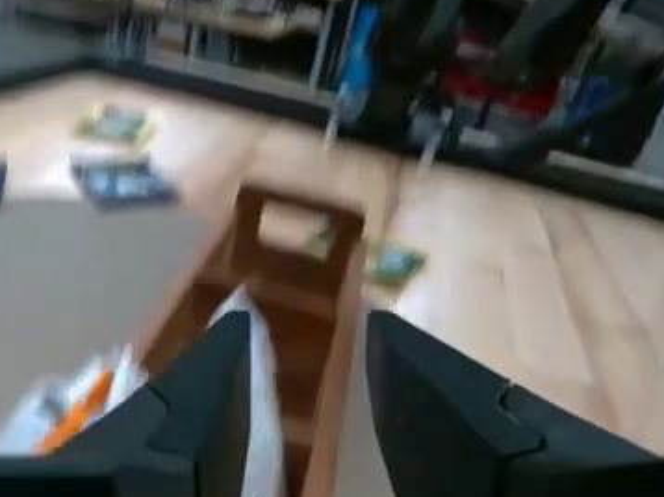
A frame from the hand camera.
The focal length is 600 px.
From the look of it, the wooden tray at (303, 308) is 0.254 m from the camera.
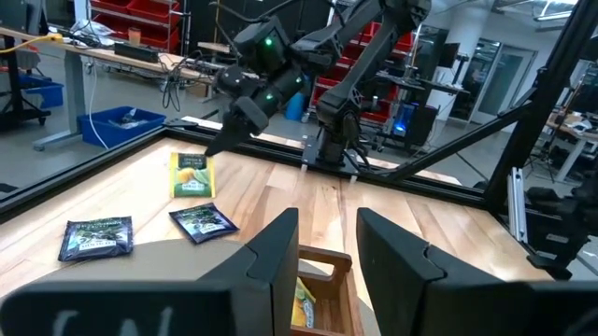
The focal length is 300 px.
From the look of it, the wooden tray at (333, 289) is 0.302 m from the camera.
